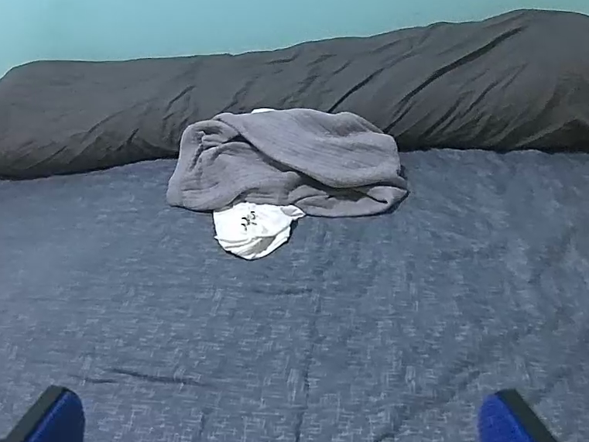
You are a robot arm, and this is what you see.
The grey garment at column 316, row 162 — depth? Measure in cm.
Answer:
83 cm.
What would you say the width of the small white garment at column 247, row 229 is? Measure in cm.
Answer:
13 cm.
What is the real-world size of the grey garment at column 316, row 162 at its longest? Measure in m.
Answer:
0.43 m.
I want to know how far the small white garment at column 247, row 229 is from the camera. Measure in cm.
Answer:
78 cm.
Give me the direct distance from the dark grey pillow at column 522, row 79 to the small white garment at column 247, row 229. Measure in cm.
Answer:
64 cm.
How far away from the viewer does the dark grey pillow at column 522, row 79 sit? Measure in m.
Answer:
0.84 m.
